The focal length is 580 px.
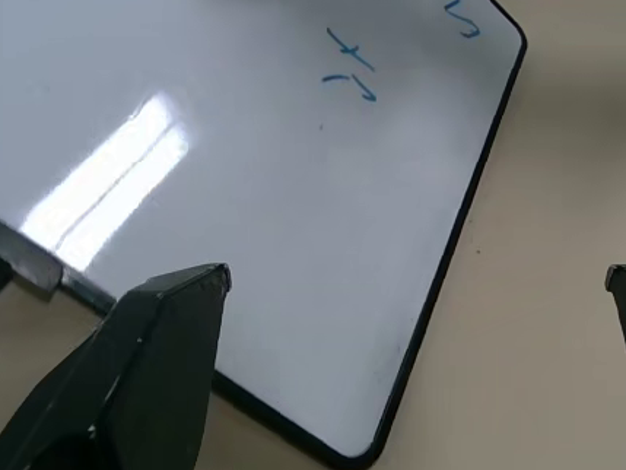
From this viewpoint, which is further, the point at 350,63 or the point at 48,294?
the point at 350,63

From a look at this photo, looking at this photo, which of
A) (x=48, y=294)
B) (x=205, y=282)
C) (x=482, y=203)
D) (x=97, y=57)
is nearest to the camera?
(x=205, y=282)

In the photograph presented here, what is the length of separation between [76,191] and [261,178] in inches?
2.31

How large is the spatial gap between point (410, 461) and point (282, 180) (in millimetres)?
103

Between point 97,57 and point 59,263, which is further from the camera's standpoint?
point 97,57

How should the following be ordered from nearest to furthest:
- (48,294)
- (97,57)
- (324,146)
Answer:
(48,294)
(97,57)
(324,146)

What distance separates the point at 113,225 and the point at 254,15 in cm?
10.6

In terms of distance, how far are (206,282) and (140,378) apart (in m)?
0.030

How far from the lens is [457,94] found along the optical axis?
278mm

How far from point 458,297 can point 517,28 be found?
205mm

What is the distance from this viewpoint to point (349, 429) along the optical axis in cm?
17.9

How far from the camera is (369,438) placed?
0.182 metres

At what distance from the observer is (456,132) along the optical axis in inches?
10.42

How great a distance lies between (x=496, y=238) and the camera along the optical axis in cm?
24.2

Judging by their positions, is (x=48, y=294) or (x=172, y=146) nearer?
(x=48, y=294)

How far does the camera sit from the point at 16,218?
0.149 m

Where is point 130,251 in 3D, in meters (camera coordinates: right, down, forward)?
(-0.049, 0.005, 0.162)

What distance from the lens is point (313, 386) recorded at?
17.7 cm

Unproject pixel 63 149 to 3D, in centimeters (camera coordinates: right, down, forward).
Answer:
(-6.7, -2.3, 16.2)

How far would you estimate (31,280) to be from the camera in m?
0.143

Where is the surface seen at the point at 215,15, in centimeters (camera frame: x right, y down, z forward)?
(-3.5, -7.9, 21.1)

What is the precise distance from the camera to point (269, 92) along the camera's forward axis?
0.696 feet

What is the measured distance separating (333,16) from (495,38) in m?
0.120
